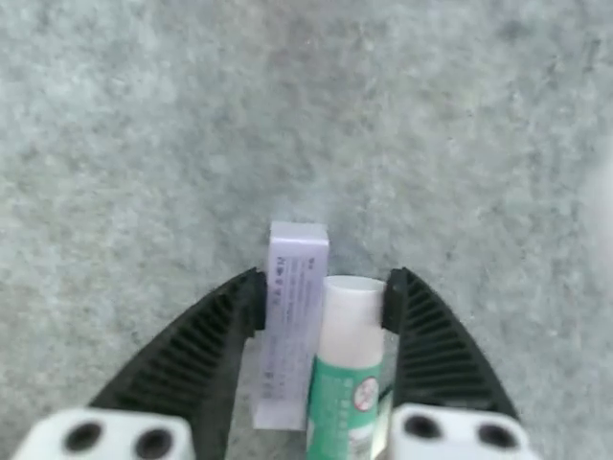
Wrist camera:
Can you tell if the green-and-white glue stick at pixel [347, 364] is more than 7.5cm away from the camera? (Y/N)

Y

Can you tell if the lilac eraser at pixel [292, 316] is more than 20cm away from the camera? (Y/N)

N

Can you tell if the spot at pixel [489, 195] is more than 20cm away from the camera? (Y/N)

N

